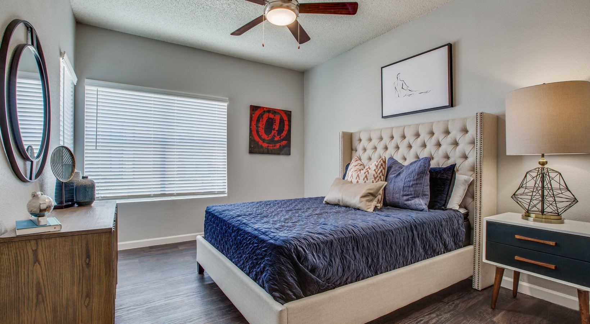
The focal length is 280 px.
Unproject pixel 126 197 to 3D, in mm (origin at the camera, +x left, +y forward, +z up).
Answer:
(2039, 3322, -432)

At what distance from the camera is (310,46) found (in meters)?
3.64

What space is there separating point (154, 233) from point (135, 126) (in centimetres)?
135

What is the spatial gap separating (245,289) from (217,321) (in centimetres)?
41

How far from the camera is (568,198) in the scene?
1959 mm

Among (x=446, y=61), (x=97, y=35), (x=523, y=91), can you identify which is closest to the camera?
(x=523, y=91)

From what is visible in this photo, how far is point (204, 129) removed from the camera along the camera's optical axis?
384 cm

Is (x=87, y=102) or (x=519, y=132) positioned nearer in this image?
(x=519, y=132)

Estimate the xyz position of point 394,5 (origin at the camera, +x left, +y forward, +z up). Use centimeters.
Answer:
(-97, 270, 153)

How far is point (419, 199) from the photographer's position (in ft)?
7.54

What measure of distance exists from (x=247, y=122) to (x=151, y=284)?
2507 millimetres

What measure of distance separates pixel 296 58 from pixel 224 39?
112cm

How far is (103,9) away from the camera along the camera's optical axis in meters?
2.78

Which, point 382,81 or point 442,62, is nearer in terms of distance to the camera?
point 442,62

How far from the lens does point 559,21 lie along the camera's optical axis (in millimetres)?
1997

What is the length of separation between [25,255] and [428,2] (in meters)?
3.43

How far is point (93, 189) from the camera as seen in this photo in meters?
2.18

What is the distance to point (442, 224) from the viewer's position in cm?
209

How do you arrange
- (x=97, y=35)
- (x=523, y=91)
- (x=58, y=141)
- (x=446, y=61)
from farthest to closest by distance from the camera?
(x=97, y=35)
(x=446, y=61)
(x=58, y=141)
(x=523, y=91)

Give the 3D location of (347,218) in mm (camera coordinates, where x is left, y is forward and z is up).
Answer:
(-372, 1956, -400)

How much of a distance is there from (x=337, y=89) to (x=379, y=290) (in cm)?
299

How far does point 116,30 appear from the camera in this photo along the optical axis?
322 centimetres

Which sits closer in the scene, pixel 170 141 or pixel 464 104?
pixel 464 104
